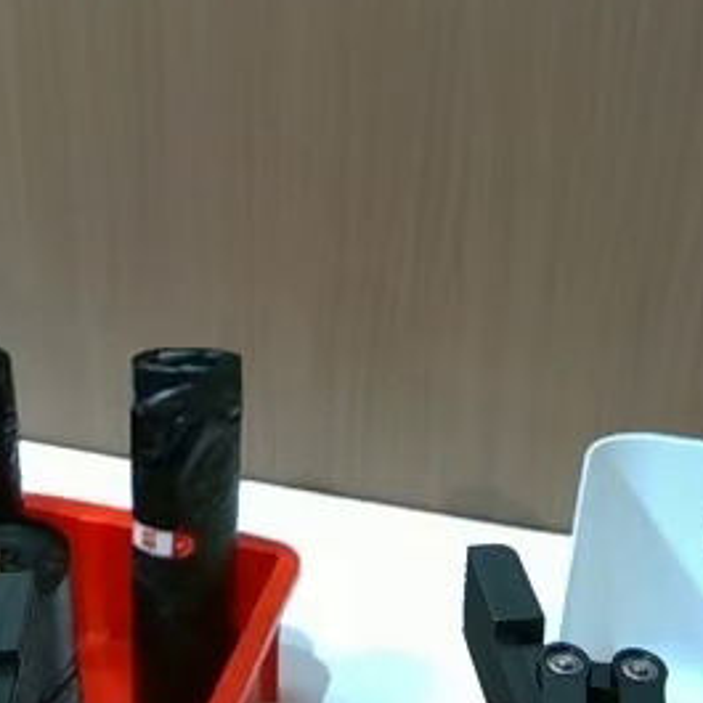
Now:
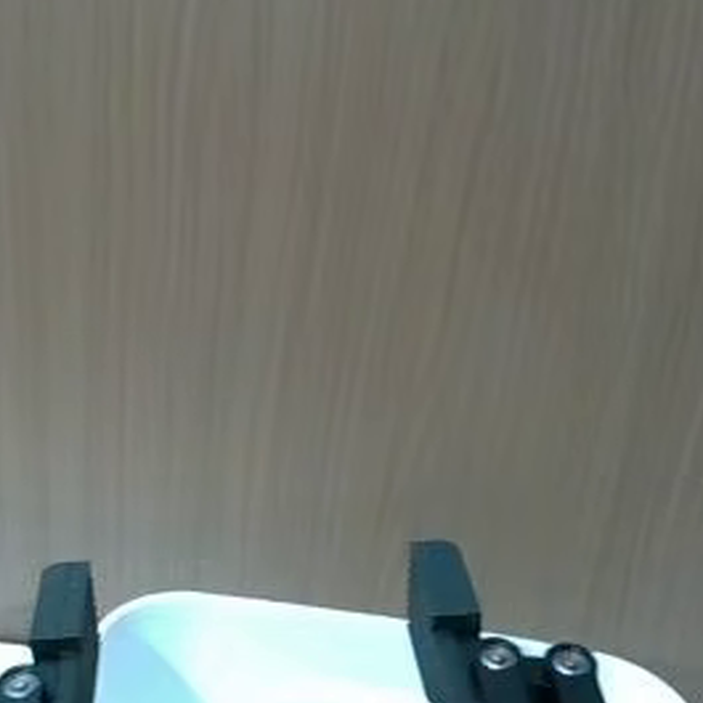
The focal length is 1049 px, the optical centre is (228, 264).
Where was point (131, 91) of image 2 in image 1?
[597, 63]
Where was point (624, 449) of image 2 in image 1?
out of view
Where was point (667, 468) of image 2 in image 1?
out of view
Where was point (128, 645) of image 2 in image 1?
[608, 469]
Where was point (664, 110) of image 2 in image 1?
out of view
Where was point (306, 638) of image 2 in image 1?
out of view
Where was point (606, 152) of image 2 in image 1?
out of view
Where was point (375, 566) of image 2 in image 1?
out of view
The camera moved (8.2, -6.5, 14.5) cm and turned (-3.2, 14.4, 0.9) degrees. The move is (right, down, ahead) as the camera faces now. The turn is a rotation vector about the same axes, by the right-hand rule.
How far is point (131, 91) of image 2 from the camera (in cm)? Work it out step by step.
Same point in image 1: (597, 63)
Lens distortion: small
Without the rotation = (597, 63) rotated by (3.2, -14.4, -0.9) degrees = (319, 10)
Parallax in x = 319 − 131 = 188 px
Pixels from centre = 319 − 228 = 91 px
Depth = (focal length × move right − pixels from centre × move ahead) ÷ parallax = (1049 × 8.2 − 91 × 14.5) ÷ 188 = (8601.8 − 1319.5) ÷ 188 = 7282.3 ÷ 188 = 38.7 cm
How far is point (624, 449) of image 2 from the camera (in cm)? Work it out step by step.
Same point in image 1: out of view, so can't triangulate
Depth by eye ≈ 41.9 cm
